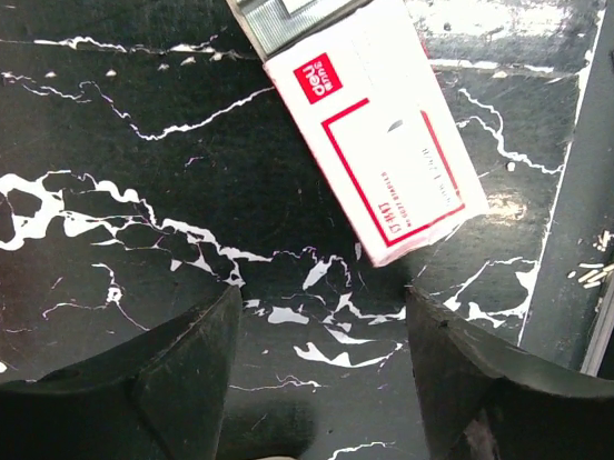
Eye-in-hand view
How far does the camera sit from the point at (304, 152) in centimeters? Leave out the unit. 13.4
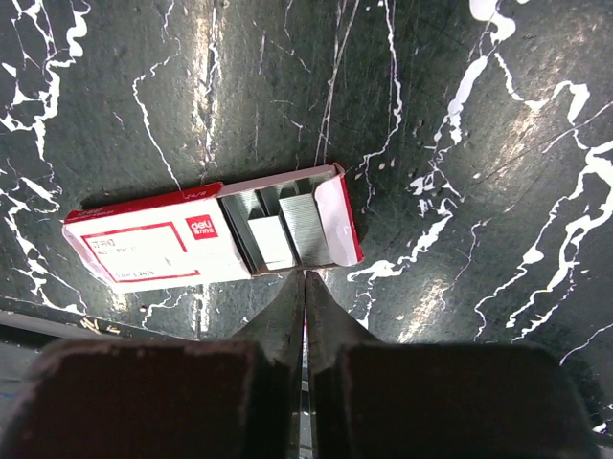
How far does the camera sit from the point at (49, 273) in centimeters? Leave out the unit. 18.2
